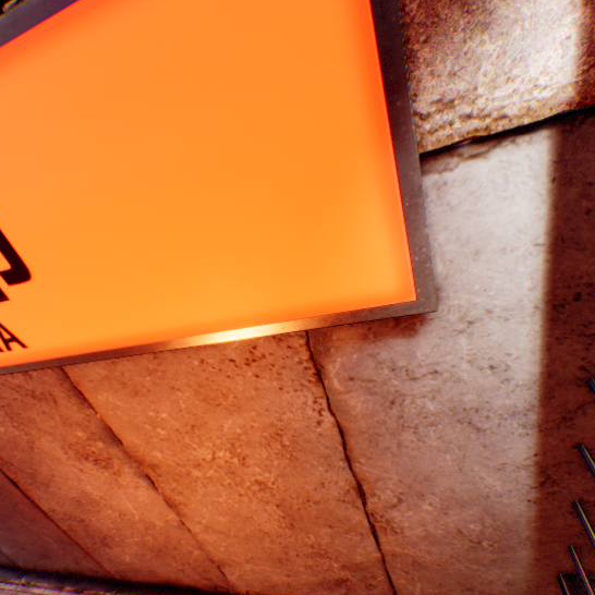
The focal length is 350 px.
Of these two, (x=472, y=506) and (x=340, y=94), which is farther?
(x=472, y=506)

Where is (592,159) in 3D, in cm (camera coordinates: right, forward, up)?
(115, 142, 54)

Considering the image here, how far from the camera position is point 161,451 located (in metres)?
3.01

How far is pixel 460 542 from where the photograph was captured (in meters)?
2.85

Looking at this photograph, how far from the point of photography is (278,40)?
1.28m

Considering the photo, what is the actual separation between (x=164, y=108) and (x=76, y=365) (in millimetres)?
2075

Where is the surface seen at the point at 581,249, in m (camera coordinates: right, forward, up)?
(1.25, 1.59, 0.21)

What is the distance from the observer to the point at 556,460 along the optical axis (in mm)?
2255

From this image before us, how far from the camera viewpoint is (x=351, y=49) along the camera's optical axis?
1.25 m

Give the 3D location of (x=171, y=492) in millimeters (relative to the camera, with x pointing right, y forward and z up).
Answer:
(-1243, 3325, -1920)

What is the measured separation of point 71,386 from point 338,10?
9.85 feet

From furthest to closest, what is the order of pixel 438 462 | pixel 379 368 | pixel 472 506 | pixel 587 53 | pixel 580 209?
pixel 472 506
pixel 438 462
pixel 379 368
pixel 580 209
pixel 587 53

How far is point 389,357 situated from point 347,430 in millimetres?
728

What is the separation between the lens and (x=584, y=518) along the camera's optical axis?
2.27 meters

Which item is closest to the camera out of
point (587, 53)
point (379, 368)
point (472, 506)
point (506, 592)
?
point (587, 53)

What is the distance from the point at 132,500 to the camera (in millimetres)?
3562

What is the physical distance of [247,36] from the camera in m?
1.29

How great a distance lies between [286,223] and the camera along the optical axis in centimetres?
161

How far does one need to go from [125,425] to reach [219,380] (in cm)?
115

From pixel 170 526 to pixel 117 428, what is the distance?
5.25 ft

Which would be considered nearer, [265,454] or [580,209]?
[580,209]

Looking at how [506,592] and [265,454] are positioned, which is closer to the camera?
[265,454]

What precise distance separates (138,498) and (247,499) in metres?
1.28
